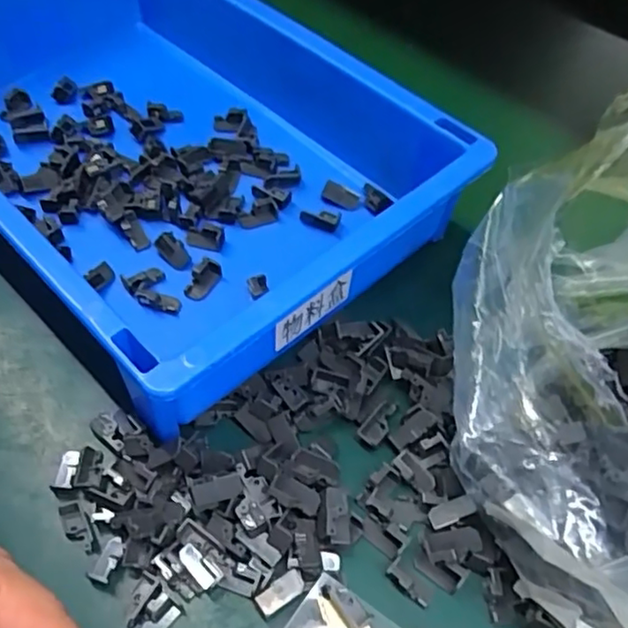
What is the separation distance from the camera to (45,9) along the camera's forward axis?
42.4 cm

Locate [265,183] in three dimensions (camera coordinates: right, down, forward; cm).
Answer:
(-3.0, -7.3, 36.9)

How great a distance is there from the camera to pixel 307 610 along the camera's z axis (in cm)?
23.6

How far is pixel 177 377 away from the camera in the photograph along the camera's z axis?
23.1cm

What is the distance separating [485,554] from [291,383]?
0.119 meters

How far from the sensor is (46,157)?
379mm

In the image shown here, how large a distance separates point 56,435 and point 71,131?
0.658 ft

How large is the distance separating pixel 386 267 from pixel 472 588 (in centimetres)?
16.5

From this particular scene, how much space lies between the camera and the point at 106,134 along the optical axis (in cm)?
39.3

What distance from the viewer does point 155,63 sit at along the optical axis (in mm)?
464

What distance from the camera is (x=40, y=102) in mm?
411

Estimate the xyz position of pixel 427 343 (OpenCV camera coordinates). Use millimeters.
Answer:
(56, 17, 319)

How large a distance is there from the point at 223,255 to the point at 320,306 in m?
0.069

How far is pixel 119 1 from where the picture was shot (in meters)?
0.444

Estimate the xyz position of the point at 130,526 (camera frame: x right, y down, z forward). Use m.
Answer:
(-0.078, 0.091, 0.245)

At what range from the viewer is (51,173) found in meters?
0.365

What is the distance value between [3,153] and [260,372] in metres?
0.213

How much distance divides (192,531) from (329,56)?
0.262 metres
